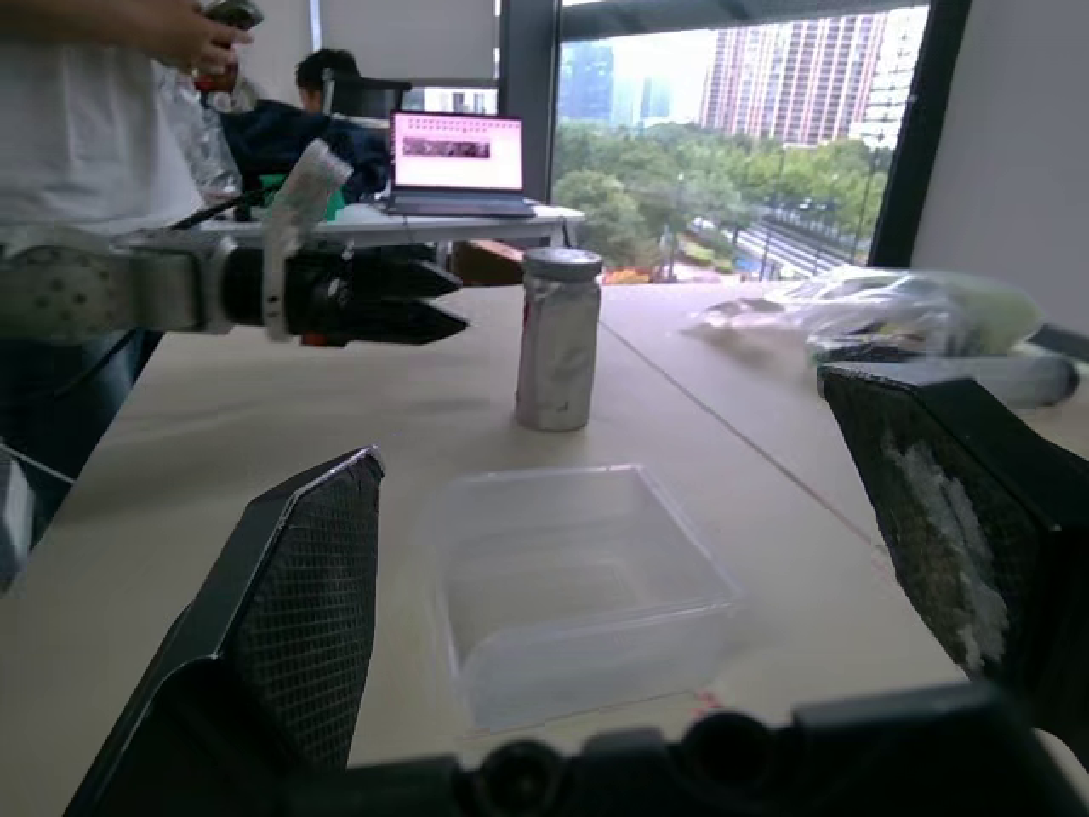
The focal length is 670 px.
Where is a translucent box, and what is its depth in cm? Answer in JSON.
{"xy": [584, 599], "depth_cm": 30.4}
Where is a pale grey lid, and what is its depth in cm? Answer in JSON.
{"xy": [547, 262], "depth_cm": 42.2}
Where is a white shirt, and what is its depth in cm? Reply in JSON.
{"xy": [92, 160], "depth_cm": 87.6}
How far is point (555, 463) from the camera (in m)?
0.42
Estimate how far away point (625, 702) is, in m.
0.25
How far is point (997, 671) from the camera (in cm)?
6.6
